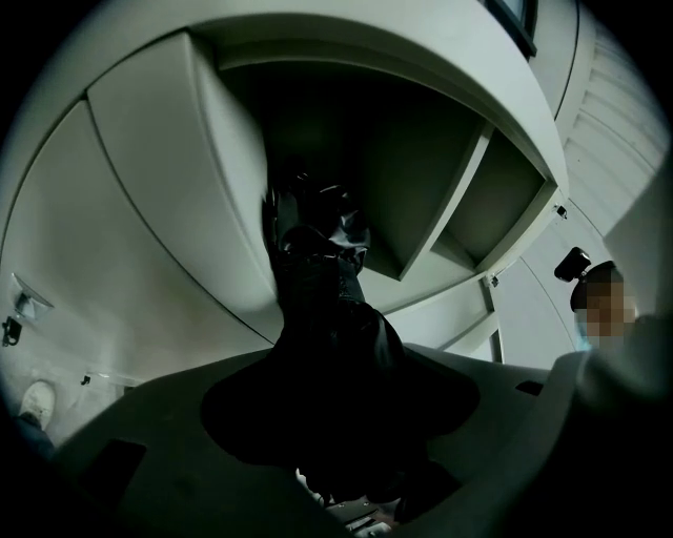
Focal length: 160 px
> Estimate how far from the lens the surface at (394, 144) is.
215 mm, roughly.
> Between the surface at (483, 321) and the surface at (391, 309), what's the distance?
Looks like 240 mm.
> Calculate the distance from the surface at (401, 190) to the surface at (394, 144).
That's roughly 81 mm.
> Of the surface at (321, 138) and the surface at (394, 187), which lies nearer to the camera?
The surface at (394, 187), I think.
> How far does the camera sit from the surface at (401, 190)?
Close to 232 mm.
